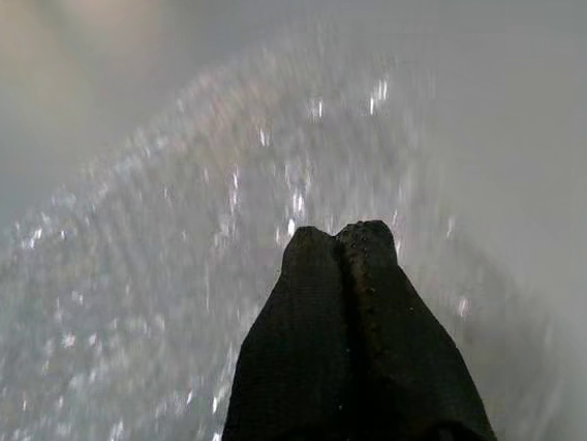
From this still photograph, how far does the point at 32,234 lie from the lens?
0.176 meters

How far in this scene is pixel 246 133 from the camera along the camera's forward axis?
171mm

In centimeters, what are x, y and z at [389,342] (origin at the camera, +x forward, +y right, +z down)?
(6.1, 1.4, 1.8)

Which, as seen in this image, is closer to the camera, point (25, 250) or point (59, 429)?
point (59, 429)

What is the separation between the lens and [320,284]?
0.070m

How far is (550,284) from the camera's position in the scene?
4.30 inches

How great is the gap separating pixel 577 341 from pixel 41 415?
0.492 ft

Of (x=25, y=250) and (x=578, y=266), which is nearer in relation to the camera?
(x=578, y=266)

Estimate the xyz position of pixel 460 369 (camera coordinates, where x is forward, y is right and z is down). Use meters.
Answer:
(0.061, 0.025, 0.022)

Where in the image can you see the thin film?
(184, 278)

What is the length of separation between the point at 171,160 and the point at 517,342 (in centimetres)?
14.0

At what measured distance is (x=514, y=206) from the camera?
125mm

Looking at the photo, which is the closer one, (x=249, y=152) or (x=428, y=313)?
(x=428, y=313)

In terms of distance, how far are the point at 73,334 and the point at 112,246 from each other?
3.3 cm

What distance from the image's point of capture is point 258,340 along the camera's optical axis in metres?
0.065

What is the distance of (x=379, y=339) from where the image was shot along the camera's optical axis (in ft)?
0.204

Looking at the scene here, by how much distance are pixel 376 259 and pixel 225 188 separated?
0.307 feet

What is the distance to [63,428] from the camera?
0.124 metres
